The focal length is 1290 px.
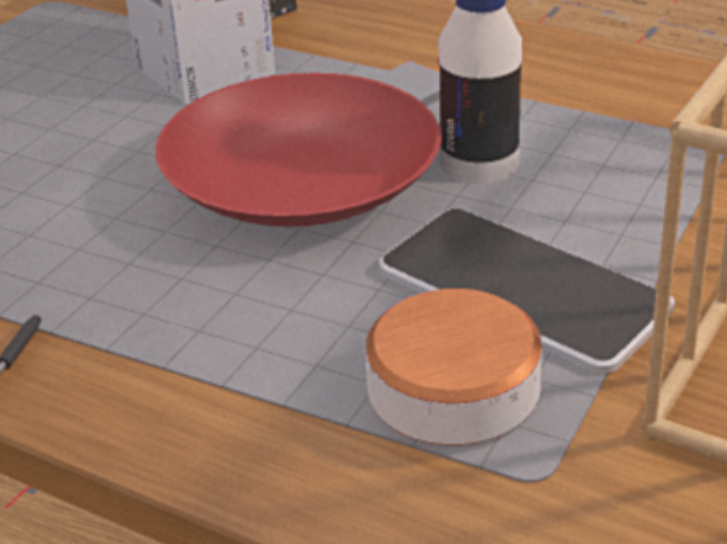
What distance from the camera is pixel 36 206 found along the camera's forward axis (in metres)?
0.801

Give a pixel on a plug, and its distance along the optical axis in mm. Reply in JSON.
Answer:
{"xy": [15, 348], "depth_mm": 679}

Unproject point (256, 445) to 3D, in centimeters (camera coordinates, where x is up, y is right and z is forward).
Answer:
(-8.2, -5.0, 62.4)

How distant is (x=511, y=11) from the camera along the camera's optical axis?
2.636 m

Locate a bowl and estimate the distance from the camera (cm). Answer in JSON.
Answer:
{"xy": [299, 148], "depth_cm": 83.5}

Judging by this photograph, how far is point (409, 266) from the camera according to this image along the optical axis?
28.25 inches

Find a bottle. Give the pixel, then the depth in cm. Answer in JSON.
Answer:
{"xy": [479, 82], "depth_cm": 75.8}

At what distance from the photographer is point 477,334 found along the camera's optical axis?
624mm

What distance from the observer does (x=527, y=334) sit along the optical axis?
622 millimetres

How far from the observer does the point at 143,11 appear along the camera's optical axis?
0.894 meters

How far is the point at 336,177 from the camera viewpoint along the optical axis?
0.805m

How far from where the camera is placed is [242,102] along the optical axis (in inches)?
33.36

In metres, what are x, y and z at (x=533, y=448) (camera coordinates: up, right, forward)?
(-0.083, 0.080, 0.609)
